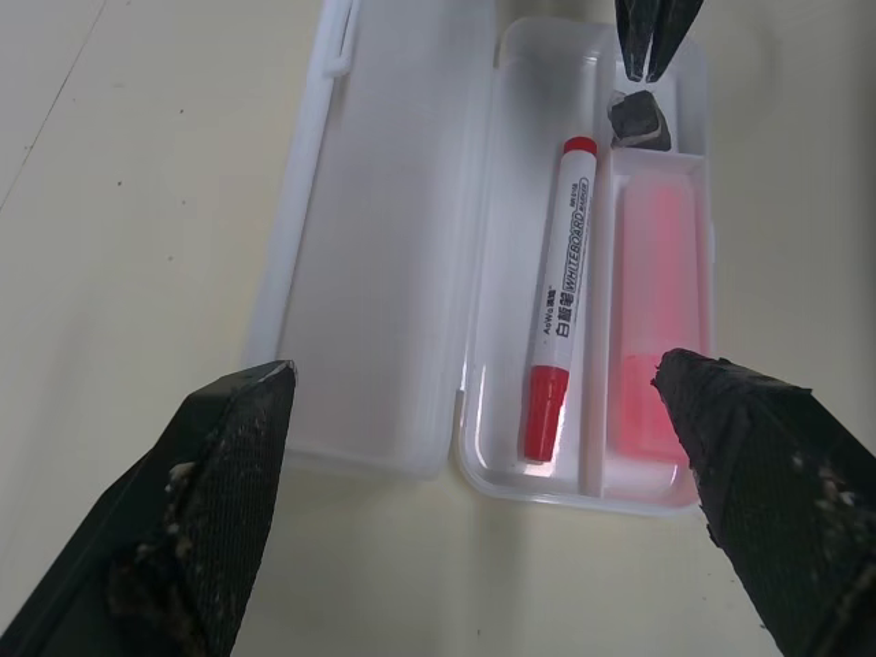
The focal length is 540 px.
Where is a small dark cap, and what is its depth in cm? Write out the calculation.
Location: (637, 118)
Edge pixels: (632, 94), (643, 148)
Apparent size = sqrt((643 - 632)**2 + (148 - 94)**2) = 55 px
Actual size ~ 2.3 cm
Distance from the camera = focal length * actual size / apparent size = 540 * 2.3 / 55 = 22.6 cm
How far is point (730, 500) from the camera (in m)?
0.081
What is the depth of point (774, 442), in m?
0.071
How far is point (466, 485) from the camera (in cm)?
20.3
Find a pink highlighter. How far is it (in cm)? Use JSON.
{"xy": [663, 315], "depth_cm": 19.7}
